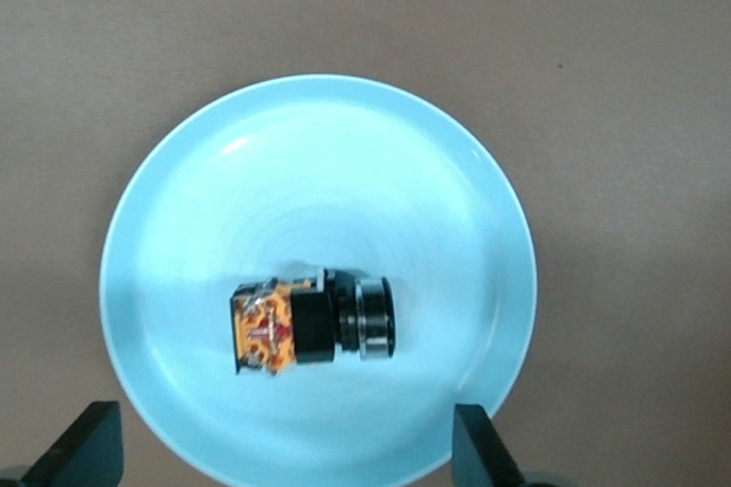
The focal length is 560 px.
* **the blue plate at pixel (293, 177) fingertip range:** 12 cm
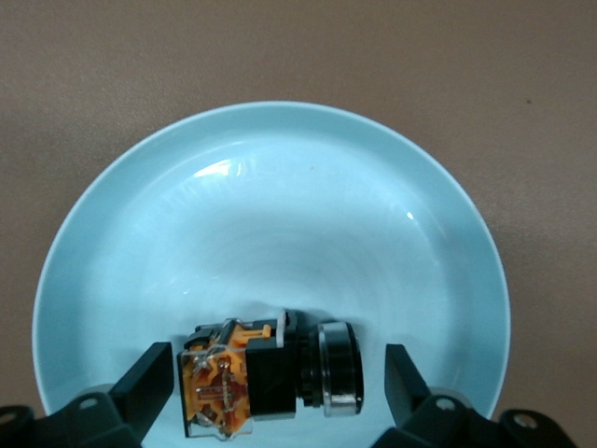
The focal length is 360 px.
* **the plate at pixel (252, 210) fingertip range:** 7 cm
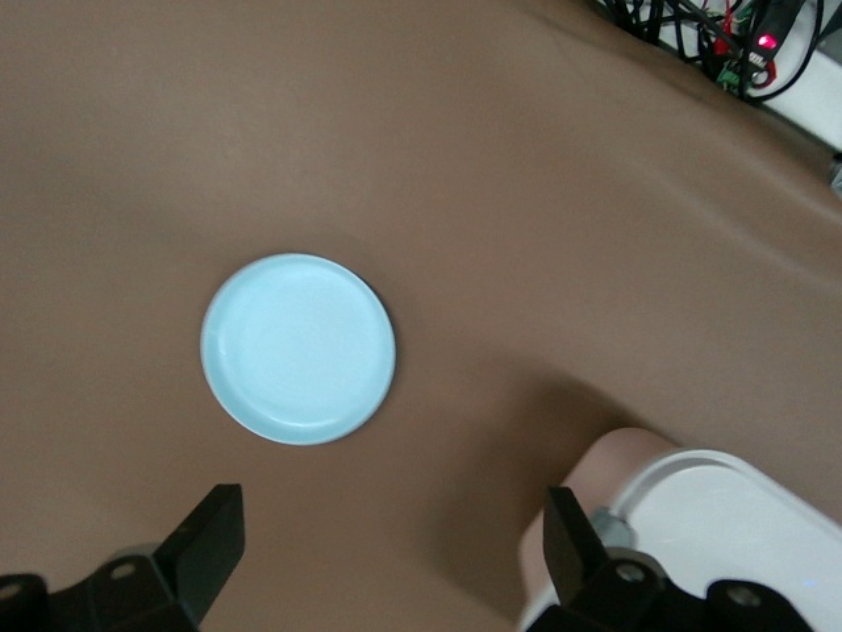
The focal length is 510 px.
* **the blue plate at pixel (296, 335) fingertip range:** 36 cm
